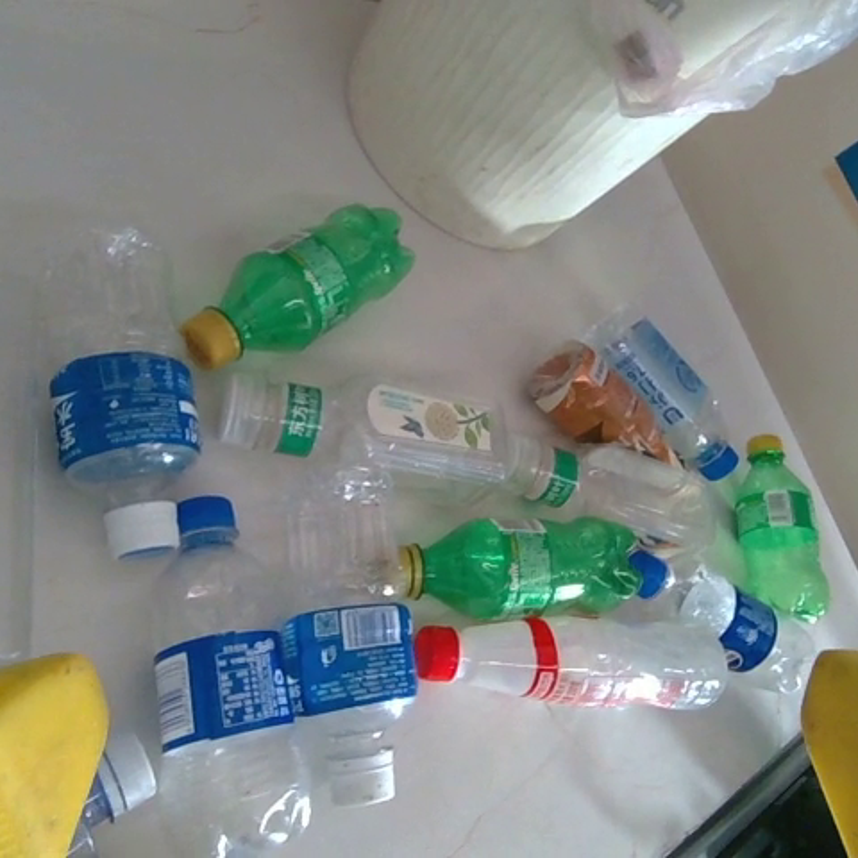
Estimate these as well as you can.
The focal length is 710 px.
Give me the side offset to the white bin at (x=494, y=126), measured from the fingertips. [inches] Right: 1.2 in.
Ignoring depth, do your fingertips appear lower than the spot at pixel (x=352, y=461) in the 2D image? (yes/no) Yes.
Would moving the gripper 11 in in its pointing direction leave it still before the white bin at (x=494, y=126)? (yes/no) Yes.
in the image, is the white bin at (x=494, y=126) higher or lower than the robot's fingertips Higher.
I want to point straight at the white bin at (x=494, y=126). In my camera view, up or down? Up.
